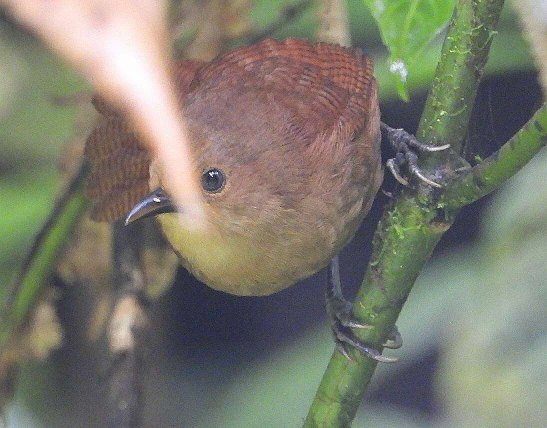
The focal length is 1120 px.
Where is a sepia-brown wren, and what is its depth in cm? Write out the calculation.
Position in the image: (256, 163)
Opposite edges: (94, 218), (379, 111)
Apparent size = √((379 - 94)² + (218 - 111)²) = 304 px
Real size ≈ 7.2 cm
Depth = focal length × real size / apparent size = 1120 × 7.2 / 304 = 26.5 cm
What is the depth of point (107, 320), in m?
0.305
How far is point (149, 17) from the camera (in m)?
0.257
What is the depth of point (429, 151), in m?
0.251
